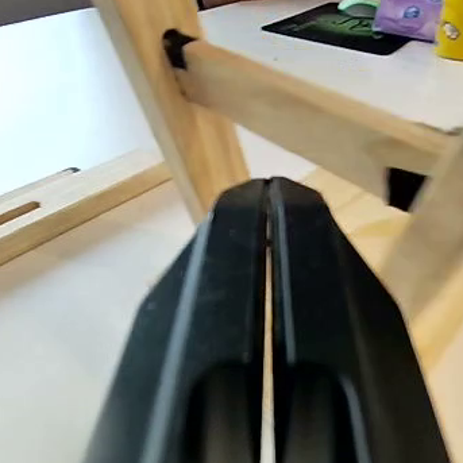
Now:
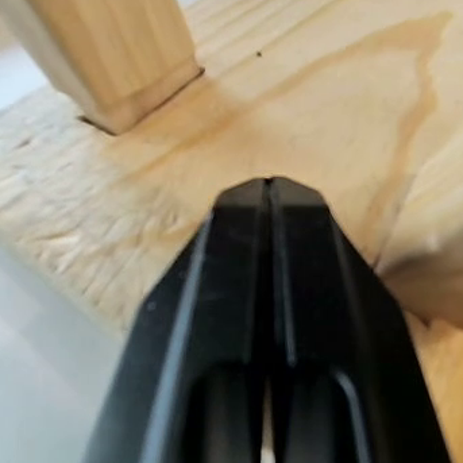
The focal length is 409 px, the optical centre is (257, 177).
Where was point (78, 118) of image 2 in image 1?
hidden
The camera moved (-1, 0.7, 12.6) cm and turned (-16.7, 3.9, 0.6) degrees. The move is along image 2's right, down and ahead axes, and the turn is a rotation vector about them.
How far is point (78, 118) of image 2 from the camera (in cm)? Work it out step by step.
In image 1: hidden, so can't triangulate
Estimated depth ≈ 12.3 cm
